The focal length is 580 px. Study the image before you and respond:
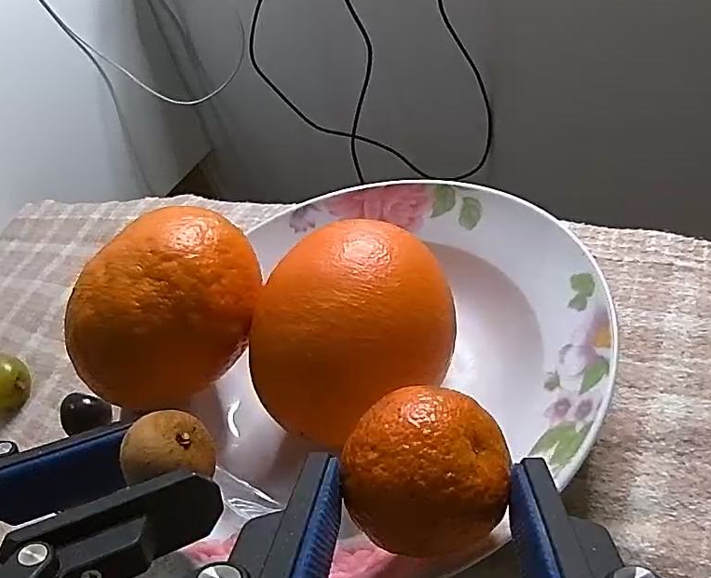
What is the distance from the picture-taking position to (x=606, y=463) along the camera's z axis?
0.541 feet

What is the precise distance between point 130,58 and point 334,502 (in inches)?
25.47

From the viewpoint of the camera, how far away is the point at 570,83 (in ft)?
1.55

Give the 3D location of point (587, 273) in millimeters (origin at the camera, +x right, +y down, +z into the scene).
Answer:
(77, -6, 181)

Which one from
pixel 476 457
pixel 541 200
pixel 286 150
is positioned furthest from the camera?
pixel 286 150

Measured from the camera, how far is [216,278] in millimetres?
171

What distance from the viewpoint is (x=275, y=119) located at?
65.2 centimetres

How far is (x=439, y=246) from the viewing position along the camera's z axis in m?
0.23

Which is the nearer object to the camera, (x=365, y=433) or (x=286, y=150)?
(x=365, y=433)

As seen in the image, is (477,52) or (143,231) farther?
(477,52)

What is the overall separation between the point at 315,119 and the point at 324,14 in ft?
0.42

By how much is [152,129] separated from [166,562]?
584 mm

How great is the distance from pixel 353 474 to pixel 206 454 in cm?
4.6

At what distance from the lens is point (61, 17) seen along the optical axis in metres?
0.51

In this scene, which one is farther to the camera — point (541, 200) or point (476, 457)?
point (541, 200)

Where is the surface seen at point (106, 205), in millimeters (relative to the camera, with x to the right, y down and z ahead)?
(-195, -67, 417)

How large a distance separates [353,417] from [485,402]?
5.0 cm

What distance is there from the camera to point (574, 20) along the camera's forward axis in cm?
42.6

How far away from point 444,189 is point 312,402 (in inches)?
4.68

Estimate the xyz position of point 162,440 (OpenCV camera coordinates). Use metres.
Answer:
(-0.049, 0.037, 0.134)

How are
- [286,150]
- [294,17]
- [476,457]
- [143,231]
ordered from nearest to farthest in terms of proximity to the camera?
[476,457], [143,231], [294,17], [286,150]

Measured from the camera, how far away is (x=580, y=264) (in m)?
0.19

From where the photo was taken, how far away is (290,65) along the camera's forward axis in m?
0.57
